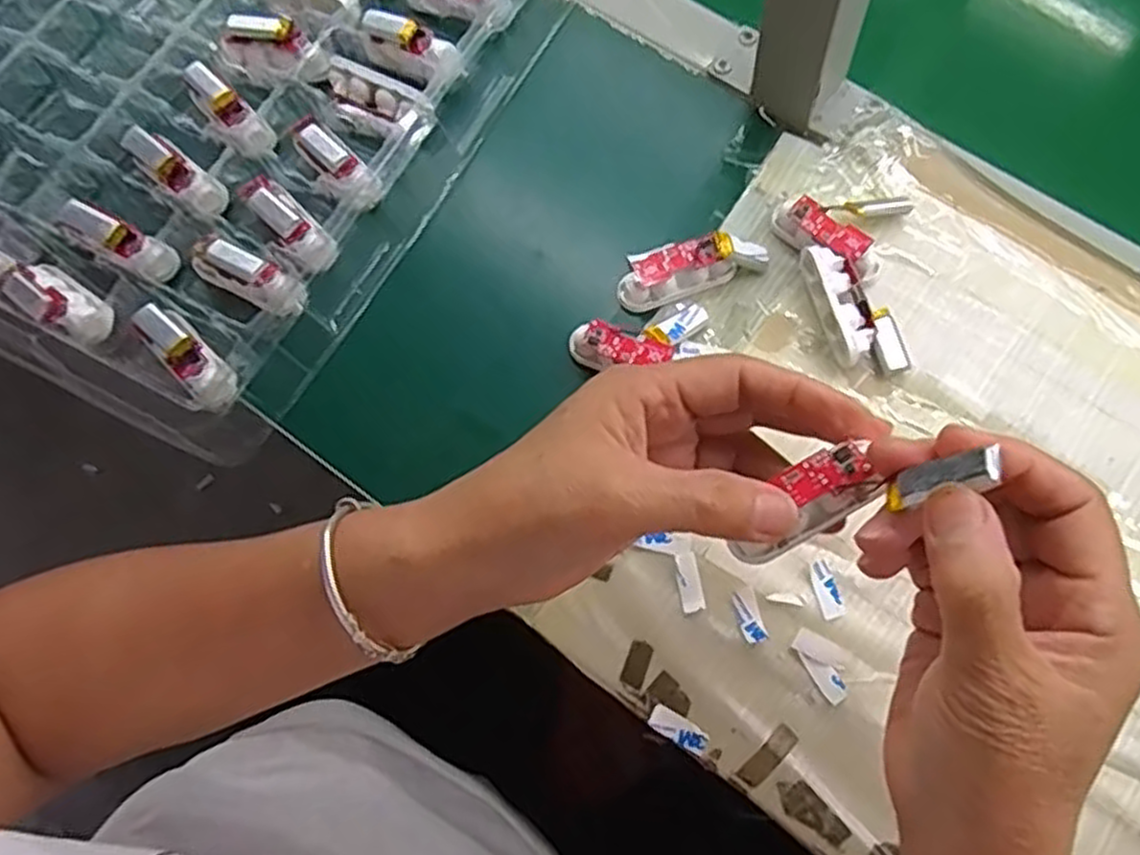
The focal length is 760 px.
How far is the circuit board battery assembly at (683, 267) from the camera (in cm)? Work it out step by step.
Opposite edges: (616, 298), (764, 247)
Actual size ≈ 7.9 cm
Apparent size = √((764 − 616)² + (298 − 247)²) = 157 px
Depth = focal length × actual size ÷ apparent size = 760 × 7.9 ÷ 157 = 38.2 cm
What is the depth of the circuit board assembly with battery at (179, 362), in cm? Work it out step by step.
Opposite edges: (138, 309), (230, 404)
Actual size ≈ 6.4 cm
Apparent size = √((230 − 138)² + (404 − 309)²) = 132 px
Depth = focal length × actual size ÷ apparent size = 760 × 6.4 ÷ 132 = 36.8 cm
